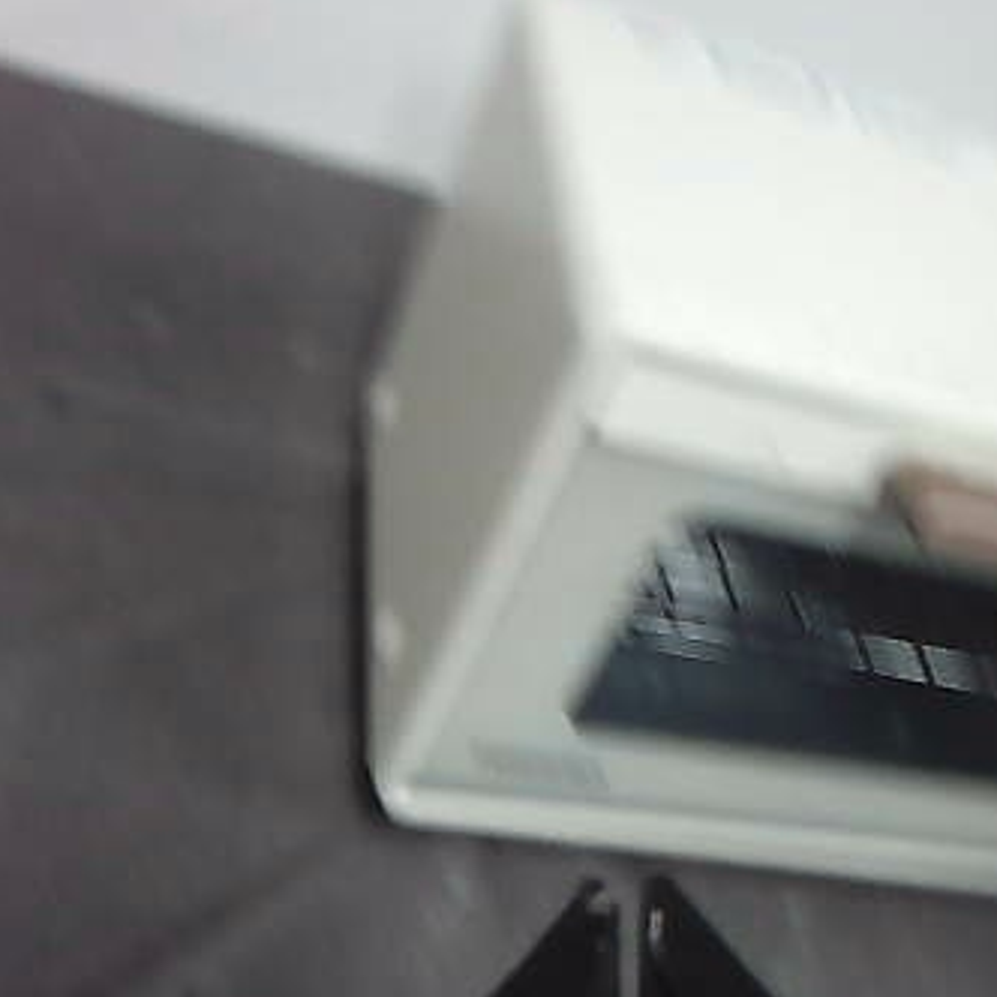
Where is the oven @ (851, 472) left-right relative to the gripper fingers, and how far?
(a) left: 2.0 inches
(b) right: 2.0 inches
b

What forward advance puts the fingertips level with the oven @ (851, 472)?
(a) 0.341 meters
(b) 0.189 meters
b

